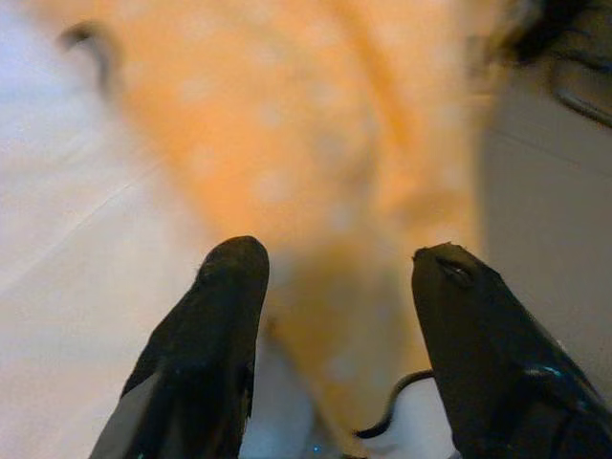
Question: How far back from the lens is point (363,81) in centimeters? Leave out the unit.
Answer: 16.6

Question: Looking at this photo, would you say point (410,35) is nearer to the camera than point (85,247)? (yes/no)
Answer: no

Question: which one is more distant point (70,226) or point (235,316)
Answer: point (70,226)

Question: Guess how far point (109,115) is from the lens. Use centimeters. Leave out the unit.
Answer: 16.3

Question: Let me know whether point (362,141) is farther from the camera than 10 cm. (yes/no)
Answer: yes

